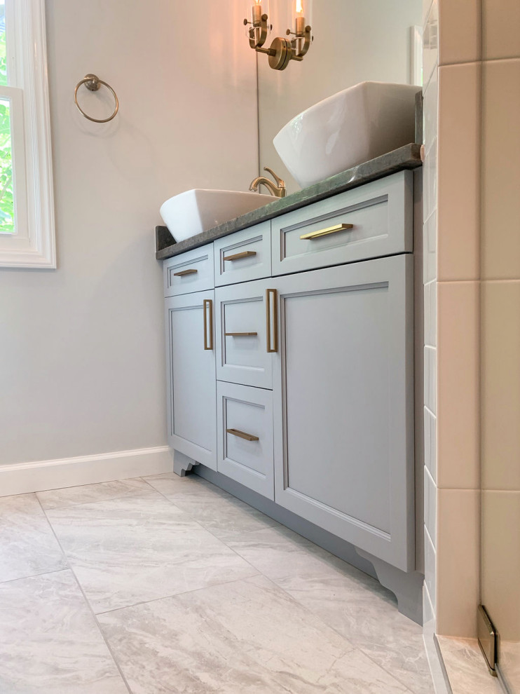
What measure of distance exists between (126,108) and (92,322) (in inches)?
34.6

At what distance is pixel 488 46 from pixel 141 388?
1797 millimetres

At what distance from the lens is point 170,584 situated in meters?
1.28

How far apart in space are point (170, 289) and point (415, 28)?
49.3 inches

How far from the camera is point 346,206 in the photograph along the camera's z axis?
120cm

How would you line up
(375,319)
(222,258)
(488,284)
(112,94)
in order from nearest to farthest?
(488,284) → (375,319) → (222,258) → (112,94)

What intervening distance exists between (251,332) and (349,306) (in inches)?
19.3

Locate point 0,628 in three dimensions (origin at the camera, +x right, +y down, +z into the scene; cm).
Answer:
(-51, 56, 110)

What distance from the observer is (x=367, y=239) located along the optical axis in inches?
45.3

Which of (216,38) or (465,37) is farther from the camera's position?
(216,38)

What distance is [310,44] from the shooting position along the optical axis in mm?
2162

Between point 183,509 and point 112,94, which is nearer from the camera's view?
point 183,509

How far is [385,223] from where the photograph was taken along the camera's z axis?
110 cm

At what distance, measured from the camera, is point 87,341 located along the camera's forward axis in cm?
220

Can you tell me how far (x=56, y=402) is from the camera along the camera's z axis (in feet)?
7.04

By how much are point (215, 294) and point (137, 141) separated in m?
0.85

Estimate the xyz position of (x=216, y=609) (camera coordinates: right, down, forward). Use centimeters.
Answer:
(-9, 55, 116)

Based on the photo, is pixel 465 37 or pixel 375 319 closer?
pixel 465 37

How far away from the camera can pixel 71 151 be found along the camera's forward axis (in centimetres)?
216

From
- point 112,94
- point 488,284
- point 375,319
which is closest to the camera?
point 488,284

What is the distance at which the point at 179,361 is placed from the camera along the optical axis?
2215 millimetres

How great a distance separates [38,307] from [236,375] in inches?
34.8

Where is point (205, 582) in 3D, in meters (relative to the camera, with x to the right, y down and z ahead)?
(-0.13, 0.55, 1.29)
